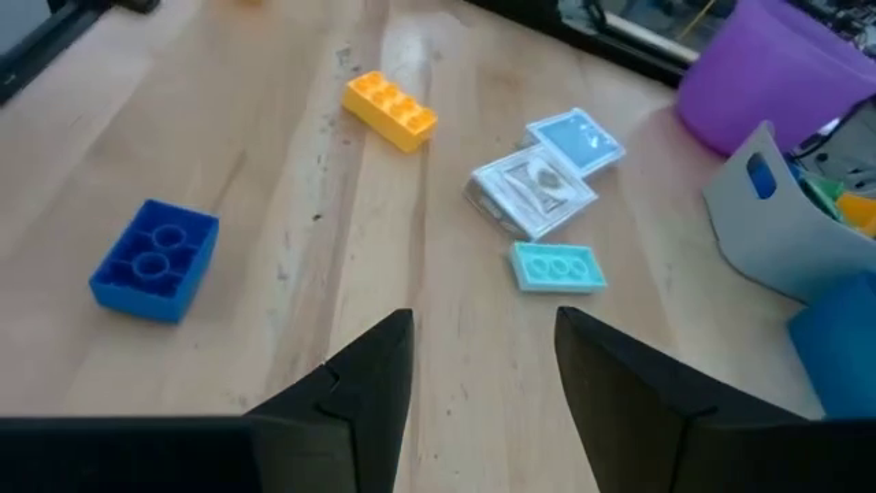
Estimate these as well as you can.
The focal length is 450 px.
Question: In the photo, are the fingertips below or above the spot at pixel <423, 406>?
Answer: Above

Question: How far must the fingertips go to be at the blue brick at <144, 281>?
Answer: 14.9 cm

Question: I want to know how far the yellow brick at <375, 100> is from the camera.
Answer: 31.1 cm

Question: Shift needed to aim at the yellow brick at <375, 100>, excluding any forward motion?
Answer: Left: 5.7 cm / up: 4.3 cm

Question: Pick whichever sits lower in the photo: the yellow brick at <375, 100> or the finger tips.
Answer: The finger tips

